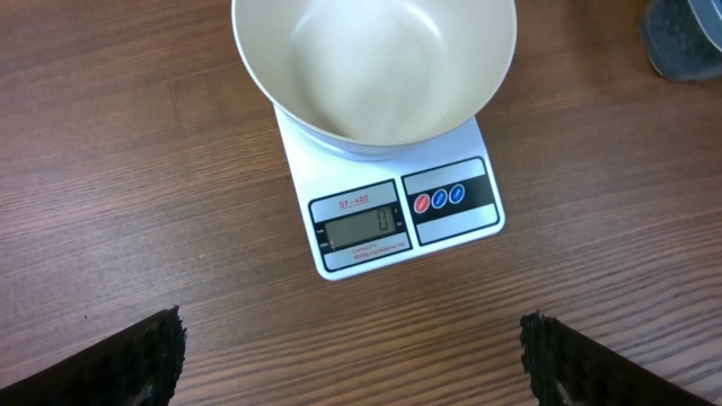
**From the camera, how far is the point at <140, 195> (inches)? Return JSON.**
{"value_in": 11.3}

**Give an estimate of the distance between the point at <690, 253> and the point at <140, 195>. In inches, please. Return JSON.**
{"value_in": 18.1}

**Give the depth of the point at <392, 282> relative to the camera. In inches, please. Return JSON.**
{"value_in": 11.4}

**camera to the point at <556, 288> distance pls
In inches, please. Return JSON.**
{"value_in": 11.7}

**Is the point at <304, 64> nearer the camera than the point at <690, 253> is? Return JSON.**
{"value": true}

**How far away from the viewer does the point at <490, 358> sit (inches)? Return JSON.**
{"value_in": 11.2}

**What is the true 3D distance from the point at <490, 358> to the point at <556, 288> (inches)? Return JSON.**
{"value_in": 3.1}

